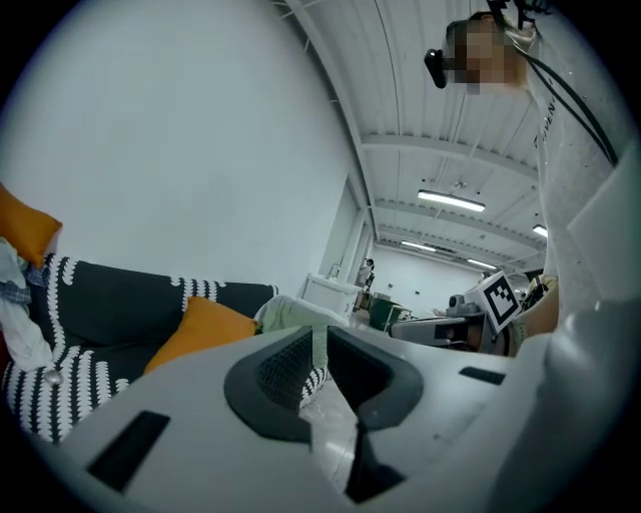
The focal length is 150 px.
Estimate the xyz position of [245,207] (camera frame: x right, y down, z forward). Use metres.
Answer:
(-0.450, -0.288, 0.855)

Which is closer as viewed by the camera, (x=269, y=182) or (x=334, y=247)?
(x=269, y=182)

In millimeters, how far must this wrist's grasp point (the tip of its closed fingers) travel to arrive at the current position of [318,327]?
885

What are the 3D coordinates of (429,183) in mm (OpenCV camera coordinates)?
(1921, -1239, 2153)

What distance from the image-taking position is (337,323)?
0.909 m

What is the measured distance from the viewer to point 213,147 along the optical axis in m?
0.575

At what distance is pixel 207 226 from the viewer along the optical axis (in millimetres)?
676

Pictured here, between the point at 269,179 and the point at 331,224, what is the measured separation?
1121 millimetres

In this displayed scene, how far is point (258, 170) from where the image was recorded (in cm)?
85.6

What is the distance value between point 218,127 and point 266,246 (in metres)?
0.812

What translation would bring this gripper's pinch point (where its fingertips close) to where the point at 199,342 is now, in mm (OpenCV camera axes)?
(-427, 255, 294)

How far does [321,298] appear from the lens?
1.637 m

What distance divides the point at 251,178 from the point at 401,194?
3.015m

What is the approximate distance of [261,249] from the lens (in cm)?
104.9

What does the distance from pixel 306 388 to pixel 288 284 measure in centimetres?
95.1

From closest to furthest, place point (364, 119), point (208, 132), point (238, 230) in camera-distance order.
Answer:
point (208, 132) < point (238, 230) < point (364, 119)

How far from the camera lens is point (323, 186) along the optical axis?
1564 millimetres

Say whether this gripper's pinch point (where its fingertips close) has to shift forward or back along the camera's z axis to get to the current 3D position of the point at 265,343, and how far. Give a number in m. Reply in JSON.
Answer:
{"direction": "back", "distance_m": 0.030}

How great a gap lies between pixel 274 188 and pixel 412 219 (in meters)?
3.765

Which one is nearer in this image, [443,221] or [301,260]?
[301,260]

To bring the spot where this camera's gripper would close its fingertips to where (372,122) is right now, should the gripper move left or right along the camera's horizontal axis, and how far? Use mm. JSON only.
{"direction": "right", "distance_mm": 672}

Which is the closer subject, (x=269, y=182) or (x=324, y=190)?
(x=269, y=182)

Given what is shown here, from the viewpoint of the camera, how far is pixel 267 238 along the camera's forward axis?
107.6 cm

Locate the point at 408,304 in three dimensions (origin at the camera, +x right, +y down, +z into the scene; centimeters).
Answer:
(298.7, 166.3, 451.0)

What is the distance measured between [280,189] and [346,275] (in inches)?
103.24

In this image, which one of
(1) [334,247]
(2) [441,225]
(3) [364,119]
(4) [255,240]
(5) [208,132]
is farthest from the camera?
(2) [441,225]

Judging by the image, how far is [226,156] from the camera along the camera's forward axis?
0.652 meters
